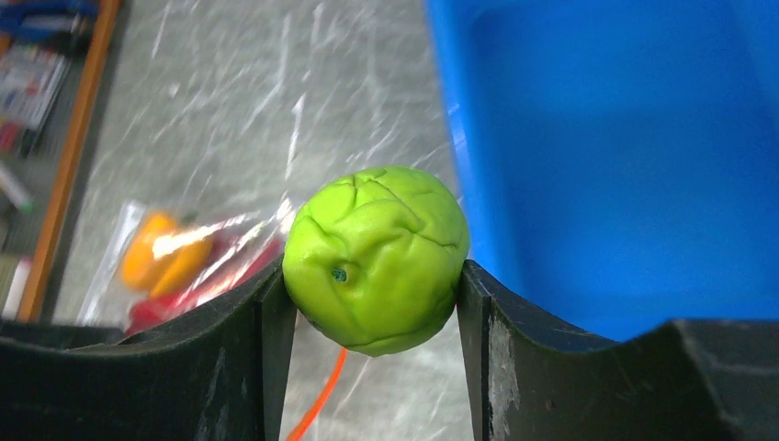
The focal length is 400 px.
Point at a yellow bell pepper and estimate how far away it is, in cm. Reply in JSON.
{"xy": [169, 250], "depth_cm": 37.9}
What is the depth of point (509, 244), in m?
0.37
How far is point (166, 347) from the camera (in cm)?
6.7
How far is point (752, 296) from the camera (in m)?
0.32
